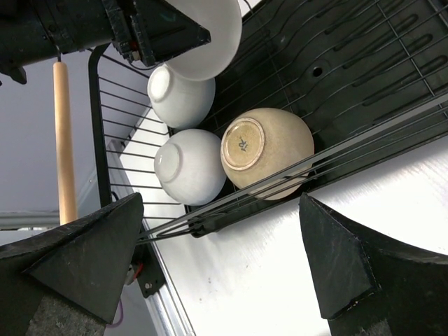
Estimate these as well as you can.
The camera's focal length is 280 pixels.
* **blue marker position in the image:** not found
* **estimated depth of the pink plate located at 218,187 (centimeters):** not in view
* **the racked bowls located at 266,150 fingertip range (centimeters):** 15
